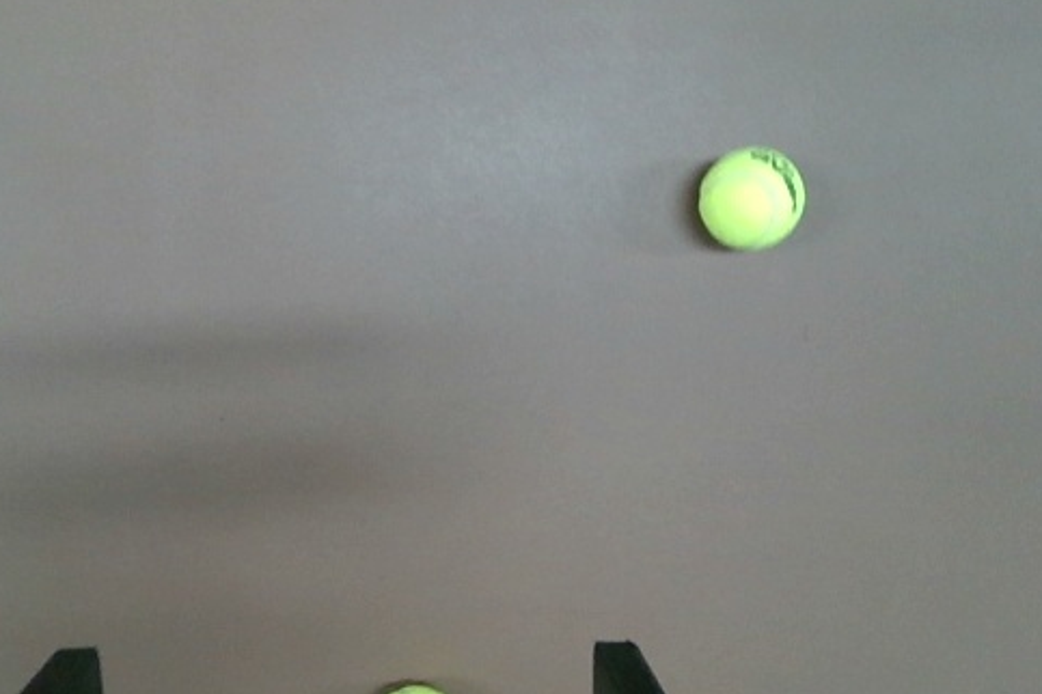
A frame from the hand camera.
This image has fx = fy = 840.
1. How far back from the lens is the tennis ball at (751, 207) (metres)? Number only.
0.531
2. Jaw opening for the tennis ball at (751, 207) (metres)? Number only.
0.063
